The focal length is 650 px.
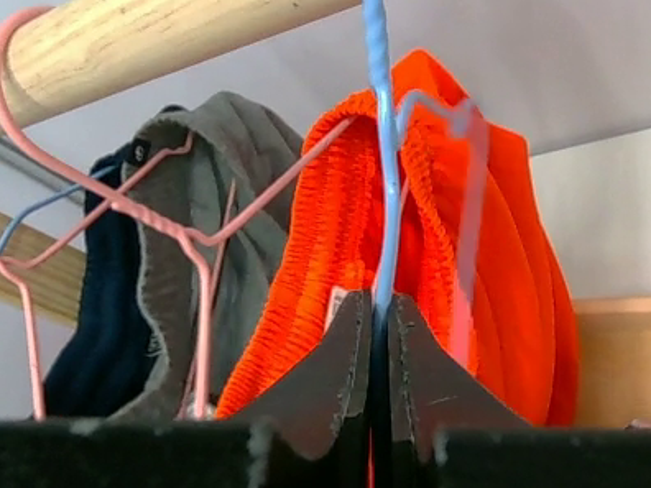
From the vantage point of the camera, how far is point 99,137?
33.22 inches

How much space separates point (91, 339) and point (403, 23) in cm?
40.0

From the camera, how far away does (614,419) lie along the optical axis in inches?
23.19

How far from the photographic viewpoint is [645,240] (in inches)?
25.92

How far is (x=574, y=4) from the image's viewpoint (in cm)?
56.0

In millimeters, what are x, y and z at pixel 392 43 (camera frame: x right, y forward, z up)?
(66, 630, 199)

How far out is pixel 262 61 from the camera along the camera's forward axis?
678mm

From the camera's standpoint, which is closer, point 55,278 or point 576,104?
point 55,278

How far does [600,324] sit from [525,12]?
31.2 centimetres

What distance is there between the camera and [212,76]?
0.710 metres

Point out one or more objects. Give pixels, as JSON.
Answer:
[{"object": "bare blue hanger", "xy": [372, 59]}]

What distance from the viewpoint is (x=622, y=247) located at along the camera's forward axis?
671 mm

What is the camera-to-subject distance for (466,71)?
2.125ft

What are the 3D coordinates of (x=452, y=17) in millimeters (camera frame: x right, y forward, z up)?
(119, 593, 213)

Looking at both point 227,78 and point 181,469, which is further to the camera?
point 227,78

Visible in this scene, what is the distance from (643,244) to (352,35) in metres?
0.375

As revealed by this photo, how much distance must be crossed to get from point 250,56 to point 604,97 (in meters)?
0.372

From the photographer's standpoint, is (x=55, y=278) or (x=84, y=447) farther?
(x=55, y=278)
